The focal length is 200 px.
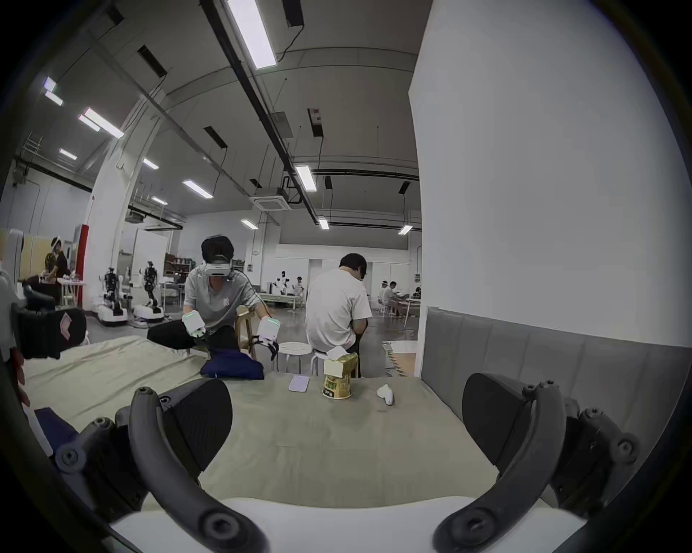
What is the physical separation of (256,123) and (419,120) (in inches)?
204.73

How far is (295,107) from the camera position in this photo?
3.92 metres

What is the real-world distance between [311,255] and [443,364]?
846.9cm

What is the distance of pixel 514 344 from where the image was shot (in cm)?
39.0

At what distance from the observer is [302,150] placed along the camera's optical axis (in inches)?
227.41

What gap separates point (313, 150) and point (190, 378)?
22.612 feet

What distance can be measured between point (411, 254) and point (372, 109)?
6.42 meters

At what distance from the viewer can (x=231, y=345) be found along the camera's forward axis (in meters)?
1.11

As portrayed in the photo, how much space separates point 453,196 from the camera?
979mm

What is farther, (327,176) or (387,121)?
(327,176)

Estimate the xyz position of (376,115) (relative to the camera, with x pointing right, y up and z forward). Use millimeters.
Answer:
(798, 4177, 4202)

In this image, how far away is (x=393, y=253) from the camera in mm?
9070

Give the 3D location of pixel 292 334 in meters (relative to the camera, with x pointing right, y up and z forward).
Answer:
(-1.114, -1.186, 4.050)

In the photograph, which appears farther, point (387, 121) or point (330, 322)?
point (387, 121)

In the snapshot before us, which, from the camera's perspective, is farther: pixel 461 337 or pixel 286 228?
pixel 286 228

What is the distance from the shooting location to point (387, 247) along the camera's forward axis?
9.09 meters

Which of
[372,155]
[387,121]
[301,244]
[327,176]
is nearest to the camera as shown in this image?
[387,121]

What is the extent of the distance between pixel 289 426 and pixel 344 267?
3.764ft

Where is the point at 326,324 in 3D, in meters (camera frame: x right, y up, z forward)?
(-0.124, -0.309, 1.297)

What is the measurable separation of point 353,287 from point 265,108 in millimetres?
3695

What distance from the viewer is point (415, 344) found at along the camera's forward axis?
329.1cm

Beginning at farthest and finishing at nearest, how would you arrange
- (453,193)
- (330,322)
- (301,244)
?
(301,244) → (330,322) → (453,193)

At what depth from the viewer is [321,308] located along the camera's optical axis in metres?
1.33
